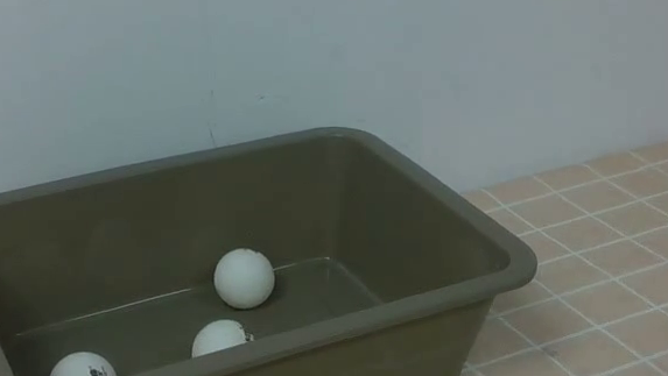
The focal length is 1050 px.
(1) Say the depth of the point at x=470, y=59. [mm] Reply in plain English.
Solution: The point at x=470, y=59 lies at roughly 804mm from the camera.
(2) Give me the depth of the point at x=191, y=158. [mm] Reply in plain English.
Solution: The range from the camera to the point at x=191, y=158 is 692mm.
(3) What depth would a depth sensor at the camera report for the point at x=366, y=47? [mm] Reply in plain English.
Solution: The distance from the camera to the point at x=366, y=47 comes out to 754mm.
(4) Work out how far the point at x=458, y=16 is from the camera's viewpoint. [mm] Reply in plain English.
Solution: In camera coordinates, the point at x=458, y=16 has a depth of 782mm.
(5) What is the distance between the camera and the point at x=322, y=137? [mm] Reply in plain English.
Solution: In camera coordinates, the point at x=322, y=137 has a depth of 727mm.
